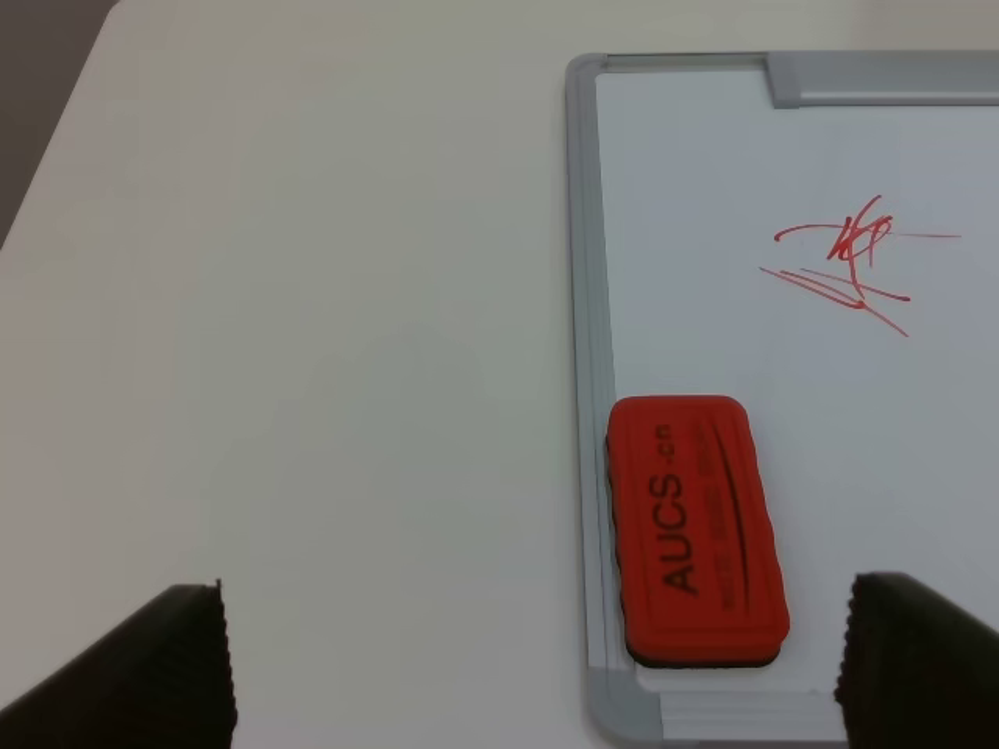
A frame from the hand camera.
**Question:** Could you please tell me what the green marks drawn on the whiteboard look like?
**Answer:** The marks are red scribbles, not green.

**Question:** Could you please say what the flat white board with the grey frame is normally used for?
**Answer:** Writing or drawing with markers

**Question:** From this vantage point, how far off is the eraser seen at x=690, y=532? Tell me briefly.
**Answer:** 0.335 m or so.

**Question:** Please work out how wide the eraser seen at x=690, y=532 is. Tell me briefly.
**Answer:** Close to 0.055 m.

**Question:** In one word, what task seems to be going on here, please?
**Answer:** Erasing

